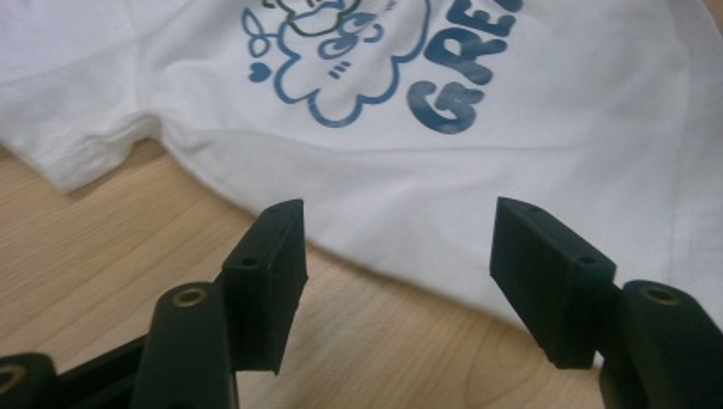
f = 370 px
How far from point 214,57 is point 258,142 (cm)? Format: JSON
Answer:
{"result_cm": 6.4}
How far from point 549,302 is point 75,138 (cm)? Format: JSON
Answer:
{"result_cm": 19.7}
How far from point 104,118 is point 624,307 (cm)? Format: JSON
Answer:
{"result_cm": 20.8}
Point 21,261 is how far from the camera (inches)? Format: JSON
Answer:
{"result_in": 5.4}
